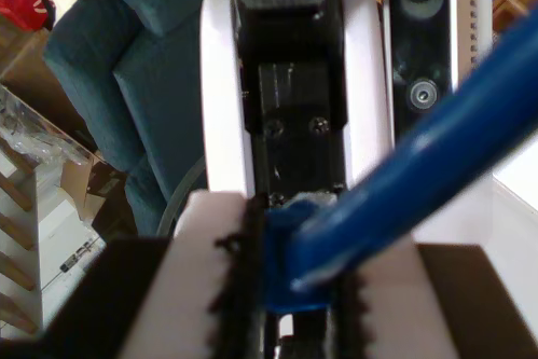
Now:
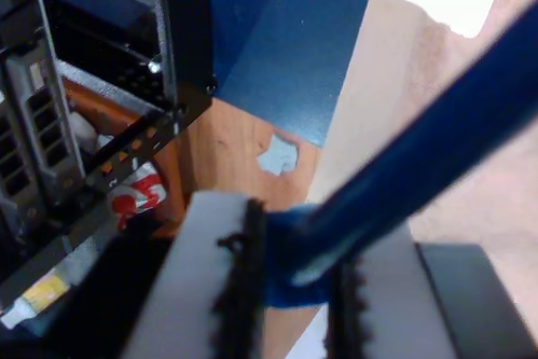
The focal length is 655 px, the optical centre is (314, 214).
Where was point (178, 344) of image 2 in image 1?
moved
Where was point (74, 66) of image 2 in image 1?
out of view
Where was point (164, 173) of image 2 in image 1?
out of view
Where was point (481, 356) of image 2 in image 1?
on the gripper
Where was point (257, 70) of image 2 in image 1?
out of view
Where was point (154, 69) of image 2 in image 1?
out of view
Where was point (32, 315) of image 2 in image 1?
out of view
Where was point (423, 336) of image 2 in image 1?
moved
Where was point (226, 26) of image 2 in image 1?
out of view
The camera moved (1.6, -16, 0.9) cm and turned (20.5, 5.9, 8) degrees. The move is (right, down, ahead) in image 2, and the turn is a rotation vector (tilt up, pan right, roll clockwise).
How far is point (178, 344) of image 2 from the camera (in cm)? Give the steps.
In image 1: it moved, so can't triangulate
Estimated depth ≈ 7.0 cm
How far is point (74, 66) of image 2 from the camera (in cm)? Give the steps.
In image 1: out of view, so can't triangulate
Estimated depth ≈ 51.4 cm
